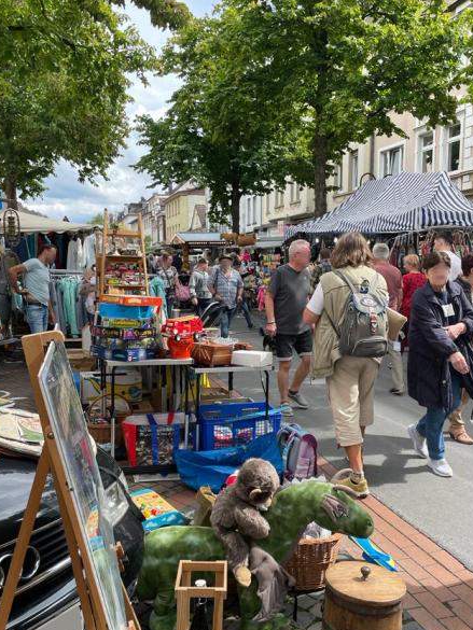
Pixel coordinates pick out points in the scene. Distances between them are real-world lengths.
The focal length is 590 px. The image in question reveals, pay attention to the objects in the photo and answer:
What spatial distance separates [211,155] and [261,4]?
9945 mm

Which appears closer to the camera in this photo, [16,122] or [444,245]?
[444,245]

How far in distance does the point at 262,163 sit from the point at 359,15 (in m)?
10.1

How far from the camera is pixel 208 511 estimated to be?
313cm

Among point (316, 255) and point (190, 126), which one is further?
point (190, 126)

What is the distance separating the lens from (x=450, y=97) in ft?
51.4

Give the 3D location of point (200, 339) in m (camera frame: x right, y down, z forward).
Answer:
(-0.31, 0.22, 5.12)

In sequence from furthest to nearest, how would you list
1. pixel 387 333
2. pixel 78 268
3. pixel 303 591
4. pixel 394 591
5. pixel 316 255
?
pixel 316 255 > pixel 78 268 > pixel 387 333 > pixel 303 591 > pixel 394 591

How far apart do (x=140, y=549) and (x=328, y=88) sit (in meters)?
14.8

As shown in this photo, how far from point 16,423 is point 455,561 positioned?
108 inches

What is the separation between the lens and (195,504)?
4.27 meters

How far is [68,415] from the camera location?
1866 millimetres

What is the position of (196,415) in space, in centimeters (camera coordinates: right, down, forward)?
(-34, 85, 494)

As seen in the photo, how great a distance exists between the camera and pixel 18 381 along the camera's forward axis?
347 inches

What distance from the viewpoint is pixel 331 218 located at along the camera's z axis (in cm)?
1360

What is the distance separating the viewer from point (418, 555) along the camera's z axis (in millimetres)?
3662

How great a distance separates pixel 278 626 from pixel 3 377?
740 cm

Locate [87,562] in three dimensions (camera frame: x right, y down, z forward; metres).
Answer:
(-0.41, 0.69, 1.61)

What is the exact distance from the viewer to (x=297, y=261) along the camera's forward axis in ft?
21.2

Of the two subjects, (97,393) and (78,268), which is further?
(78,268)

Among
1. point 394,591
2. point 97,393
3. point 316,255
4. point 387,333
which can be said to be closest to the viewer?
point 394,591

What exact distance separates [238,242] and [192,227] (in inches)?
2031

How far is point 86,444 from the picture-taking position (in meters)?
2.07
